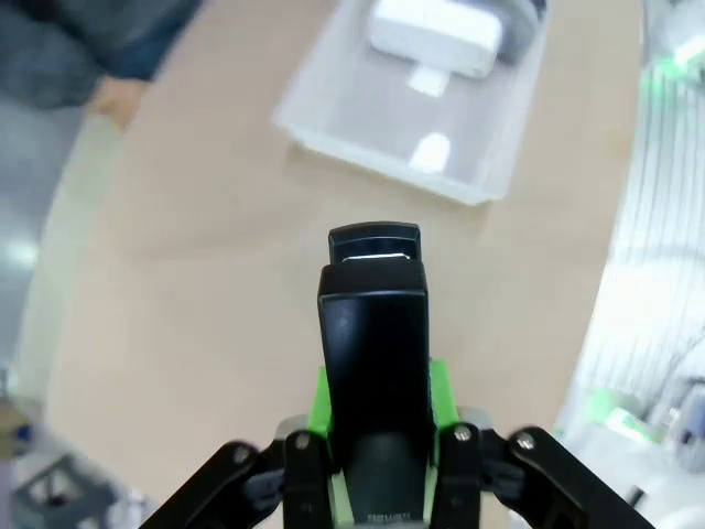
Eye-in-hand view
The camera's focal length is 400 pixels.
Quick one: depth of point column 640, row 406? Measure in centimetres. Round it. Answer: 47 centimetres, roughly.
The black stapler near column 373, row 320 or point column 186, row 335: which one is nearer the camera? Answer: The black stapler near column 373, row 320, it seems.
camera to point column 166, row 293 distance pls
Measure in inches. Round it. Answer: The depth is 16 inches.
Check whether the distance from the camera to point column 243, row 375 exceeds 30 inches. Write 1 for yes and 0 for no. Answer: 0
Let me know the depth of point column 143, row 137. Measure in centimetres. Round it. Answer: 44 centimetres from the camera.
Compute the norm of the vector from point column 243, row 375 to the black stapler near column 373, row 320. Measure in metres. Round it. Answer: Approximately 0.33 metres.
